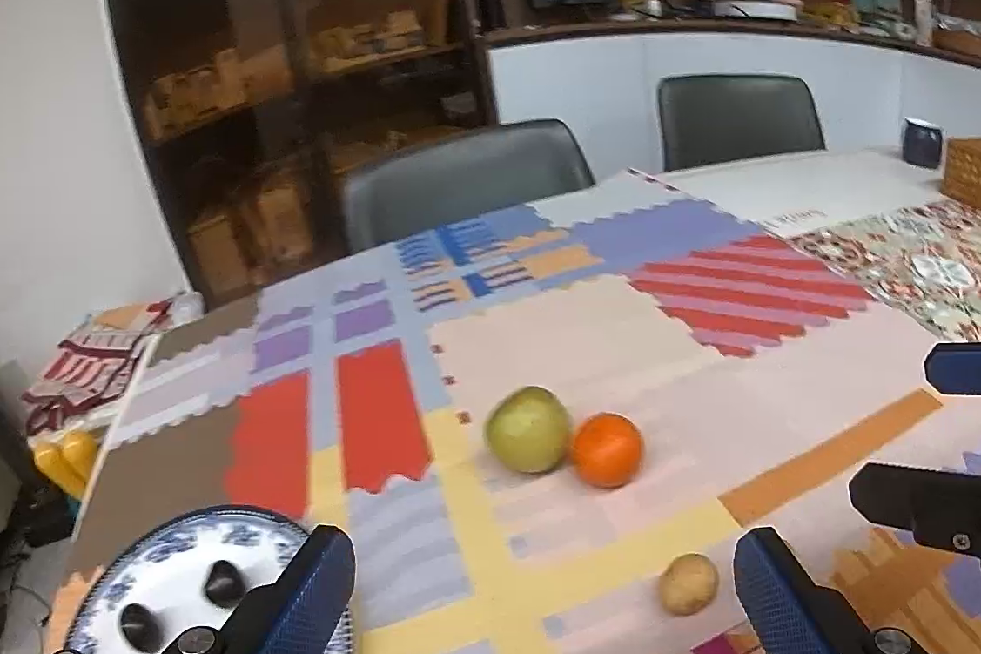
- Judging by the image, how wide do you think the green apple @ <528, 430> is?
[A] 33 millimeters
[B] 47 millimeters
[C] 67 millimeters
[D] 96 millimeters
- [B] 47 millimeters
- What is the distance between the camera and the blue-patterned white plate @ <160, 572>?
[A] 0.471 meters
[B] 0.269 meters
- [B] 0.269 meters
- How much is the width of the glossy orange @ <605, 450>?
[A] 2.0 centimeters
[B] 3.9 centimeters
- [B] 3.9 centimeters
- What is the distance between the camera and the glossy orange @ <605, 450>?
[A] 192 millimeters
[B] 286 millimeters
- [B] 286 millimeters
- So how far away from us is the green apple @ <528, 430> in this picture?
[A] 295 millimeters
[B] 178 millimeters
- [A] 295 millimeters
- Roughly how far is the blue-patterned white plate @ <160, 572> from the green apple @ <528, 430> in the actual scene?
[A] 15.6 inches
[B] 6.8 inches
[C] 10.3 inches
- [C] 10.3 inches
